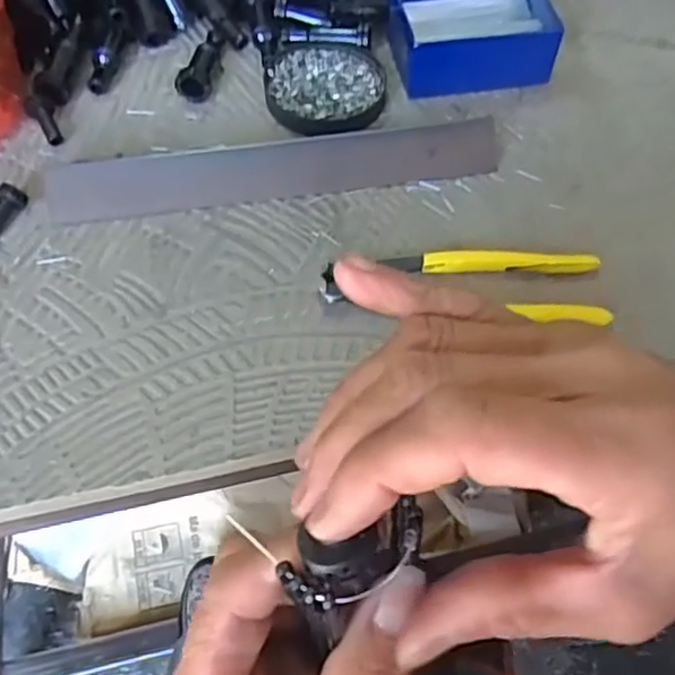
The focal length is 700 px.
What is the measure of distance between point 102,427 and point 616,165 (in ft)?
1.207

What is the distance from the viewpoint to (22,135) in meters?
0.481

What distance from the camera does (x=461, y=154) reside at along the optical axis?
1.506 ft

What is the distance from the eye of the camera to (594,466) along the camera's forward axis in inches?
5.37

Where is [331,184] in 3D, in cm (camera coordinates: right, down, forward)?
(-0.4, -10.0, 45.4)

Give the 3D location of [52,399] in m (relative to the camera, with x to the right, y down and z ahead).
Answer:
(-0.149, 0.032, 0.377)

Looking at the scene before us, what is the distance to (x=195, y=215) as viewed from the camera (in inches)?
17.47

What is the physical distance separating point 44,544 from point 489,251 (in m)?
0.916

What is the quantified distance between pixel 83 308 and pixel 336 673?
11.45 inches

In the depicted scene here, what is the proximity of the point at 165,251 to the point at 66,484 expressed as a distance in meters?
0.148

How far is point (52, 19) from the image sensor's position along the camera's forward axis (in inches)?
19.89

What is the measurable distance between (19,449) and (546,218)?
13.09 inches

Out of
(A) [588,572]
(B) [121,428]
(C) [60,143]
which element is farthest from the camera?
(C) [60,143]

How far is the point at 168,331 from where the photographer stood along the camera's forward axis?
1.302 feet

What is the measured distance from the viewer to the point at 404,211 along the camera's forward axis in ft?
1.458

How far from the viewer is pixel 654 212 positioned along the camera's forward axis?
17.53 inches

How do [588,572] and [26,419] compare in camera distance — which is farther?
[26,419]

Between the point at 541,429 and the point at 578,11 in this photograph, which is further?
the point at 578,11

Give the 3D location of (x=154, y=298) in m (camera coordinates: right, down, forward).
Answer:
(-0.105, -0.023, 0.409)

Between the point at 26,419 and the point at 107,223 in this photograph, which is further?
the point at 107,223

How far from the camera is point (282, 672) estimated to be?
193mm

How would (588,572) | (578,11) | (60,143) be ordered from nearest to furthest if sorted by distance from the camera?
(588,572), (60,143), (578,11)

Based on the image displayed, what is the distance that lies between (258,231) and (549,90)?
0.818 ft
